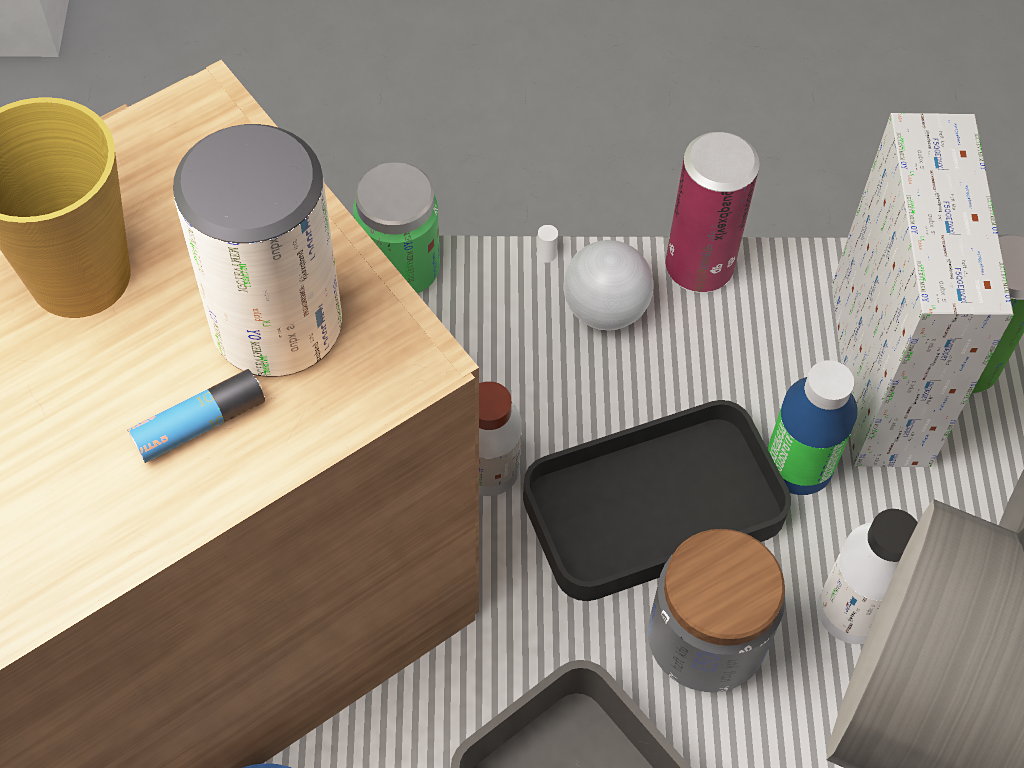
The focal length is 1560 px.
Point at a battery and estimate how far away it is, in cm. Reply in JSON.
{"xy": [196, 415], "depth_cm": 74.7}
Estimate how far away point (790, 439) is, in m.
1.056
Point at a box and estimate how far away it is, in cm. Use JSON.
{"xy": [919, 289], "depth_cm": 95.6}
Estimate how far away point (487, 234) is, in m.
2.025
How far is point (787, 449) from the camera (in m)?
1.067
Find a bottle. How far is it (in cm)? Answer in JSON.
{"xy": [863, 575], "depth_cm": 97.5}
